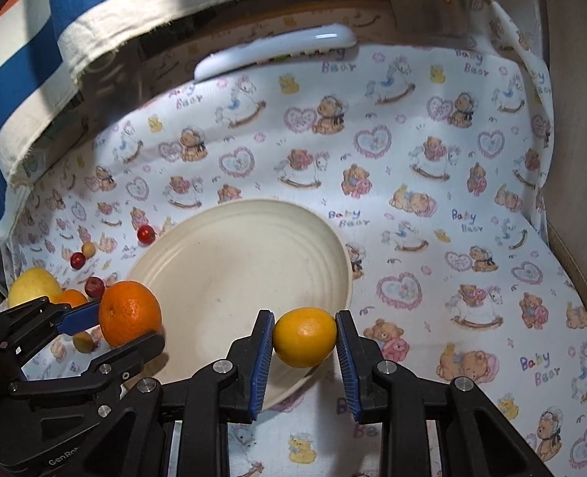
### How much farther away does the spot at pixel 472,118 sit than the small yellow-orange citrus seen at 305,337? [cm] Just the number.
8.7

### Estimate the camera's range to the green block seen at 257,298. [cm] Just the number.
green block not found

